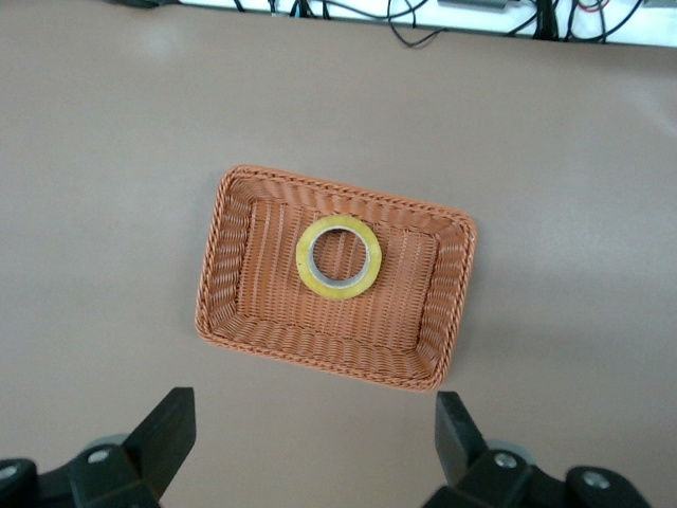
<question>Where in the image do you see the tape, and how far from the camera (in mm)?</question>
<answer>(x=339, y=257), 597 mm</answer>
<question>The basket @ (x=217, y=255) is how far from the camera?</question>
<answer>556 mm</answer>
